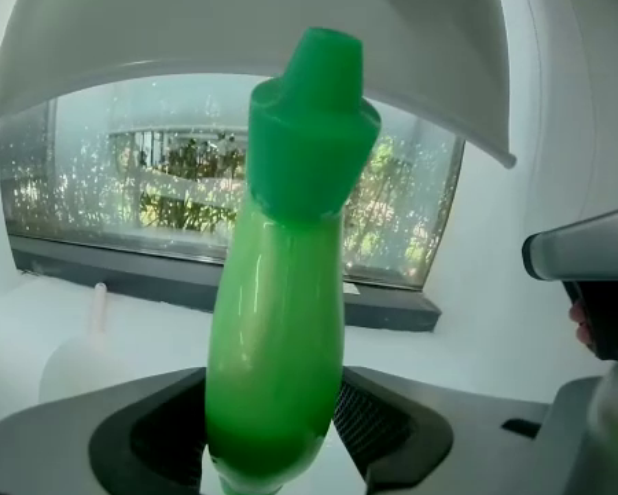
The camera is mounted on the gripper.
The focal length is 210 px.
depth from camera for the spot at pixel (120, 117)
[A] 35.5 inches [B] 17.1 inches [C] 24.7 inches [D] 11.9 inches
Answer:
D
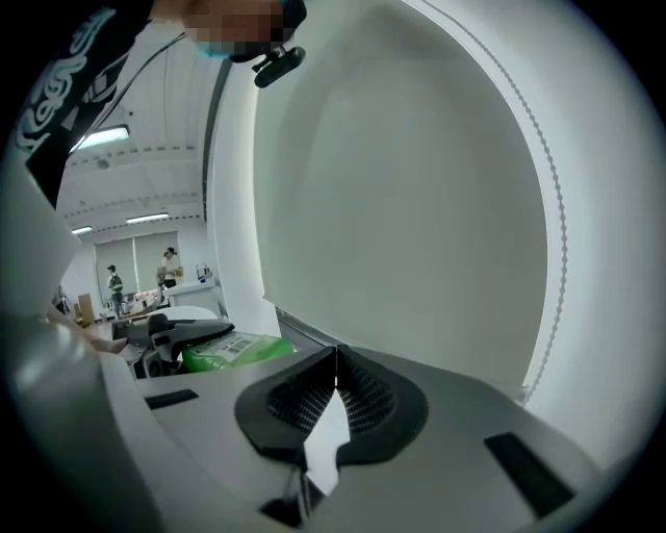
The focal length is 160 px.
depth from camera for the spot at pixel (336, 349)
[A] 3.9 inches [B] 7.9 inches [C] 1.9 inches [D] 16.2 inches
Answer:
A
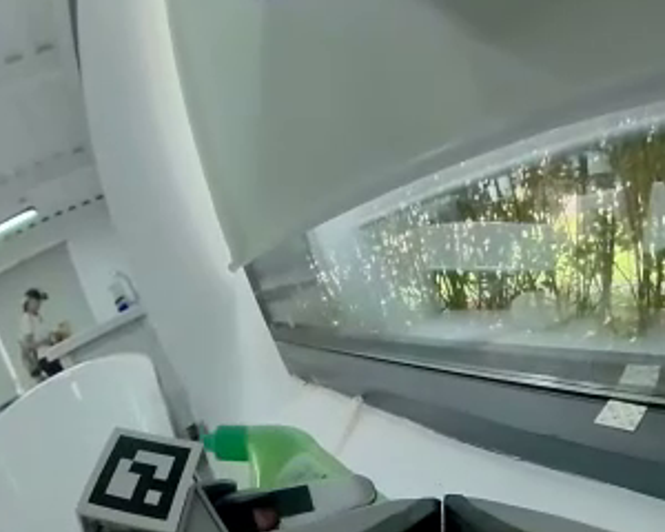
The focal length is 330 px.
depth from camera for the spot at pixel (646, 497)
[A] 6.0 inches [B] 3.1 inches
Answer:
A
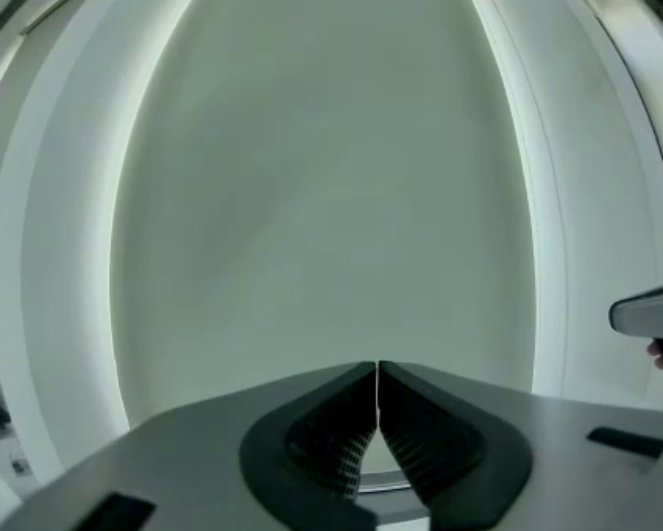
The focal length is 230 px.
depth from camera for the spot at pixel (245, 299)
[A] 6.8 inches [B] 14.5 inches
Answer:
B
